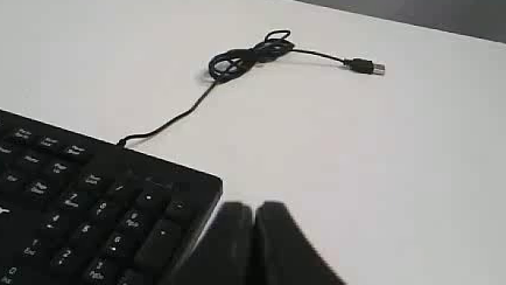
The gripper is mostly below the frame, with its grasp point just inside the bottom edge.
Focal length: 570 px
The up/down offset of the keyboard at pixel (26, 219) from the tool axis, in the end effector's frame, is 0.091 meters down.
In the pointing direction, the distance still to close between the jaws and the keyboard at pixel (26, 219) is 0.176 meters.
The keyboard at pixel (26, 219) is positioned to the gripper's left.
